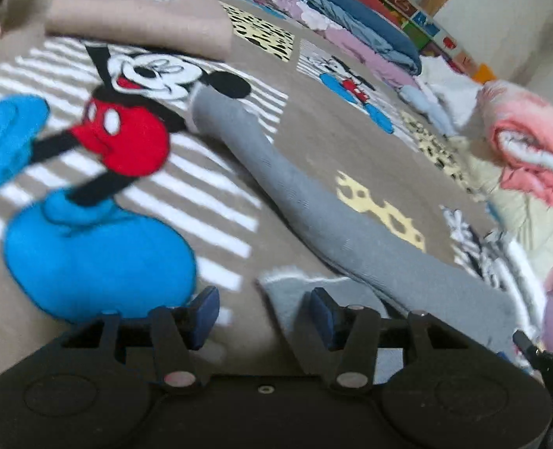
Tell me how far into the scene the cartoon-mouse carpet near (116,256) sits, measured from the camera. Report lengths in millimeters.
138 mm

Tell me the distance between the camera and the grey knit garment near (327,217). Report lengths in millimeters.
213 mm

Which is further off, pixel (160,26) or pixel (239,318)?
pixel (160,26)

